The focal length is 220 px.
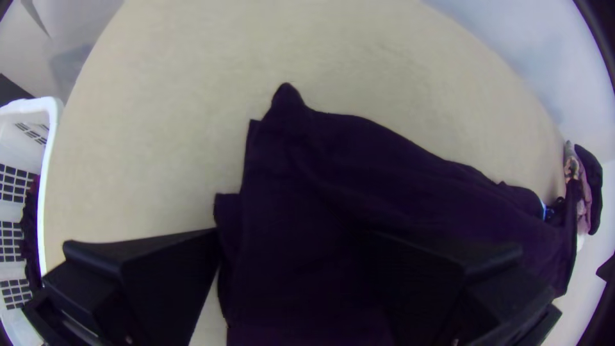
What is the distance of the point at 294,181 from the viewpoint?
113mm

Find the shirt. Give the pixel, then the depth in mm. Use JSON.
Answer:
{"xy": [334, 179], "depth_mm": 117}

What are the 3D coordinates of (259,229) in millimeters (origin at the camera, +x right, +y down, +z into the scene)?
(-16, 26, 107)

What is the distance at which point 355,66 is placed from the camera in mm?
148

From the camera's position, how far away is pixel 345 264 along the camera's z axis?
0.107 meters

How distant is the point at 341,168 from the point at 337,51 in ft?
0.317

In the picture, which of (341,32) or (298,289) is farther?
(341,32)

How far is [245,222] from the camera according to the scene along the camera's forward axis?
0.108 m

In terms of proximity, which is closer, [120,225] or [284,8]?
[120,225]

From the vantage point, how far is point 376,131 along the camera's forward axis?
0.124 m

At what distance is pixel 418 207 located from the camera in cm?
11.9

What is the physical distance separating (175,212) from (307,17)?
17.8 cm

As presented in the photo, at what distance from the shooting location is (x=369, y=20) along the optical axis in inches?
6.28

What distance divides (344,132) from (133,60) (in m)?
0.175

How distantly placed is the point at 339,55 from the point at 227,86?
8.7 centimetres

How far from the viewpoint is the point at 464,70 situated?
0.562 ft

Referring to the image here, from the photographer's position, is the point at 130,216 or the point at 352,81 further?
the point at 352,81

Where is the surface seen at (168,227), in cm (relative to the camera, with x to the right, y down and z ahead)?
(-7.5, 3.0, 11.7)
